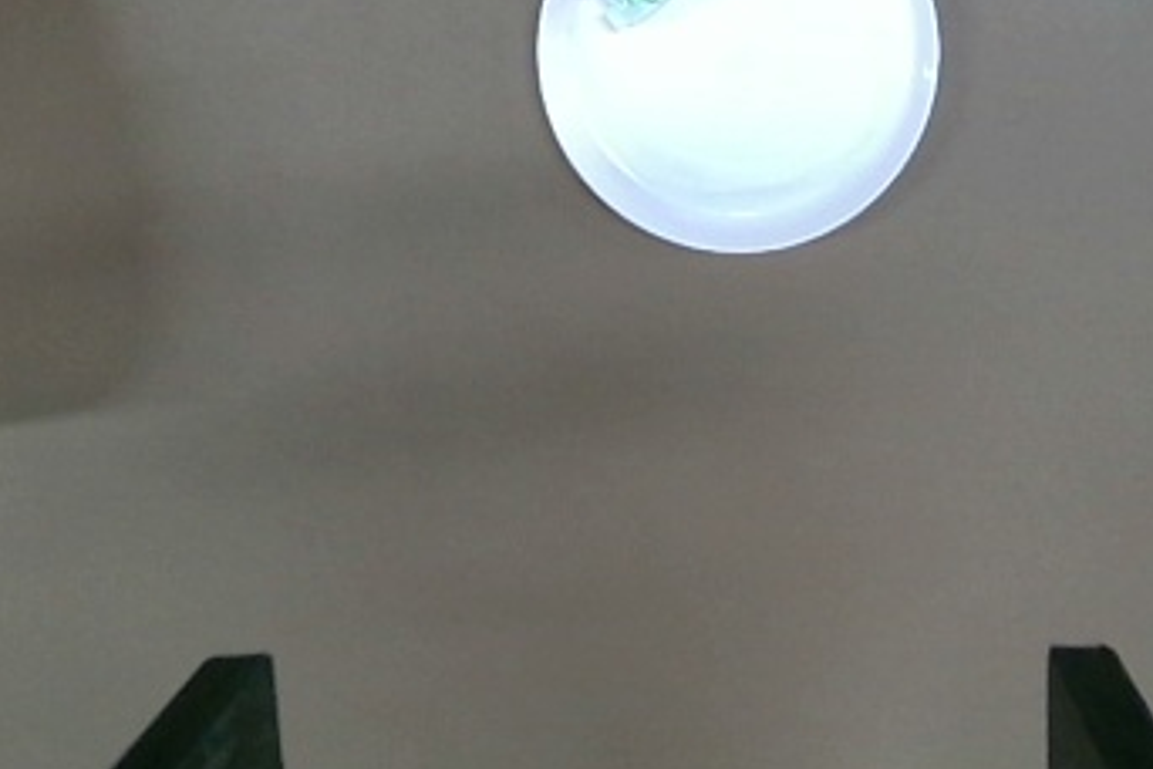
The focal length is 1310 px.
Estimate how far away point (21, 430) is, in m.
0.66
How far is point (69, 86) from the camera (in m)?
0.63
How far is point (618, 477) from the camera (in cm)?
65.5
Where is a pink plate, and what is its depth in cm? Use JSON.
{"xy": [777, 112], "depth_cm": 61.8}
